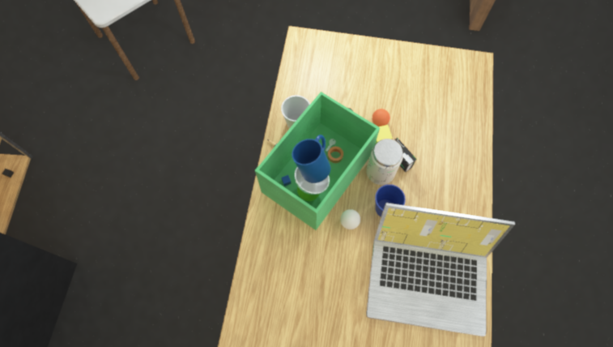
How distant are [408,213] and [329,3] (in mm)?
1957

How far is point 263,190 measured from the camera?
1.306 meters

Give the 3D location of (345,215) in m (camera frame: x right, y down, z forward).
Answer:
(0.109, 0.117, 1.265)

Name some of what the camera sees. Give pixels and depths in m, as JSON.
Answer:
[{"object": "laptop", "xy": [432, 268], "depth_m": 1.245}, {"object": "jar", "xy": [384, 161], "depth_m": 1.221}, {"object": "cup", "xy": [389, 197], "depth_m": 1.314}]

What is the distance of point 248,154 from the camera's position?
7.718ft

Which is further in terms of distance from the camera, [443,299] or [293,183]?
[293,183]

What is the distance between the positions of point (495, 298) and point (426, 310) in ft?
3.439

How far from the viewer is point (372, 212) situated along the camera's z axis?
132.1 cm

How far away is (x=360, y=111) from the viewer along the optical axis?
1449mm

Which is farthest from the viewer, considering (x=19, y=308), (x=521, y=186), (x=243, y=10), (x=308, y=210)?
(x=243, y=10)

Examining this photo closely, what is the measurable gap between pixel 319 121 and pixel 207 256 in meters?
1.057

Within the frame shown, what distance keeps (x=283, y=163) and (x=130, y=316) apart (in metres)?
1.219

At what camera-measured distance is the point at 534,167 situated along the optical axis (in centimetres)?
231.5

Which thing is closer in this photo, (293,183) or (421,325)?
(421,325)

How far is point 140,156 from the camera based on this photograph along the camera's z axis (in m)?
2.351

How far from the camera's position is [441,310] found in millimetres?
1205

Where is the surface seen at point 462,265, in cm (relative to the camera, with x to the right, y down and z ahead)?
(43.5, 25.6, 124.8)

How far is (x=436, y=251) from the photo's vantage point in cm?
126.4
